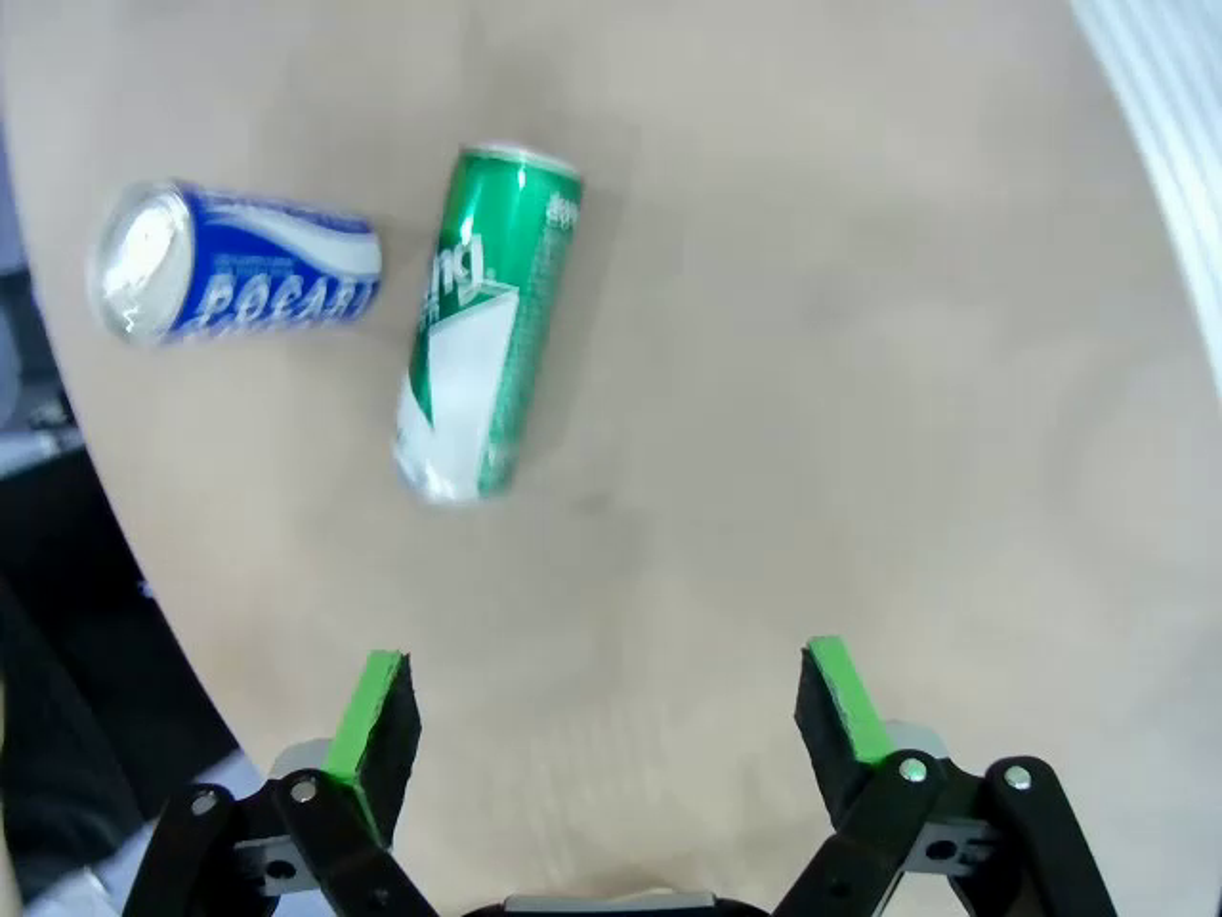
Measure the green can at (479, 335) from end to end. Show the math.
Actual size ≈ 13.7 cm
Endpoints: (438, 502), (526, 149)
Size in pixels = √((526 - 438)² + (502 - 149)²) = 364 px
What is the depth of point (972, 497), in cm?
27.8
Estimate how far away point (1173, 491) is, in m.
0.258
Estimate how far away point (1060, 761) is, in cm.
29.7
